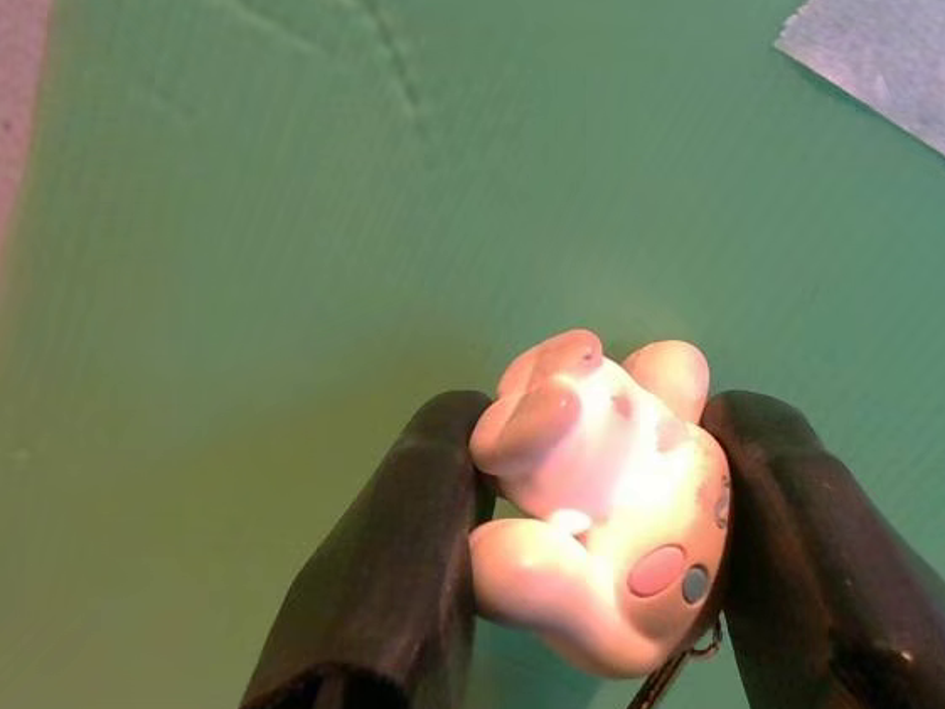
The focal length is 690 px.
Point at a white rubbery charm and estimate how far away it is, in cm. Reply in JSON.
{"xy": [590, 442], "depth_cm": 7.7}
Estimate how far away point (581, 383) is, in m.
0.079
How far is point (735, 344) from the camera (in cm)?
10.2
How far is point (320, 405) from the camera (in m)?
0.109
